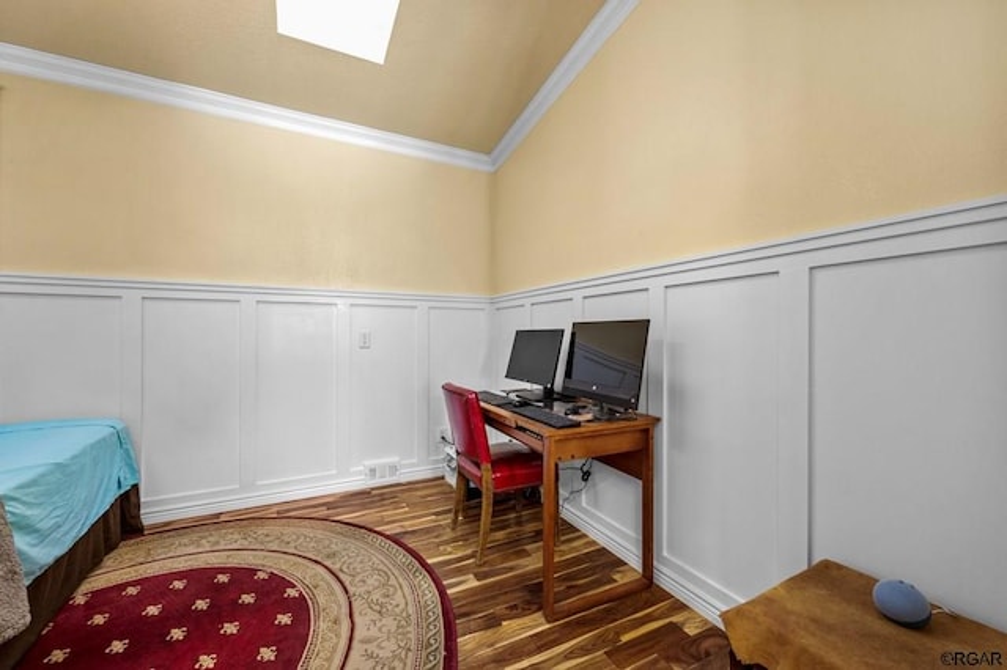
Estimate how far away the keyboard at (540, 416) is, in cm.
184.4
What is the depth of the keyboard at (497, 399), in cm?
232.0
